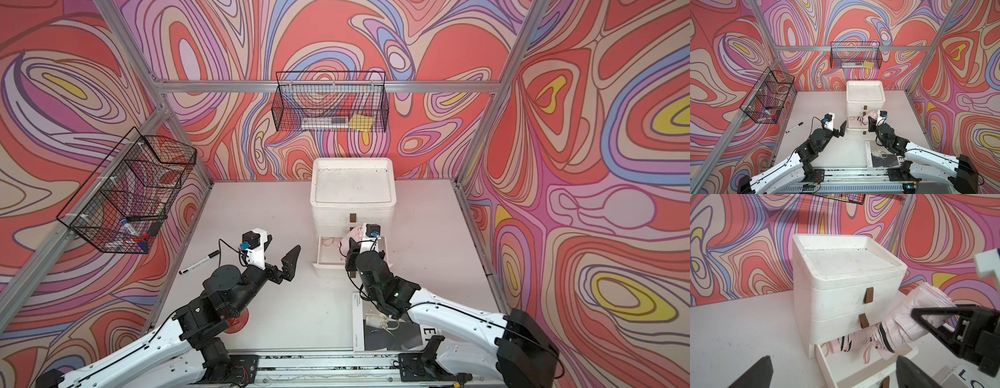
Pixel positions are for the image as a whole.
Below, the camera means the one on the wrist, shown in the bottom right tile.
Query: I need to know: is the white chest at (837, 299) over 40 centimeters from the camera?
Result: No
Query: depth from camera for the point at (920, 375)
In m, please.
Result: 0.078 meters
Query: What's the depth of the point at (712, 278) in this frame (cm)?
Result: 44.7 centimeters
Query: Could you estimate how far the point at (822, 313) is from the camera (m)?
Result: 0.273 meters
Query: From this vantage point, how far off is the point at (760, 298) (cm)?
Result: 52.6 centimeters
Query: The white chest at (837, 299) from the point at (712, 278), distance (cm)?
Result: 51.4 centimeters
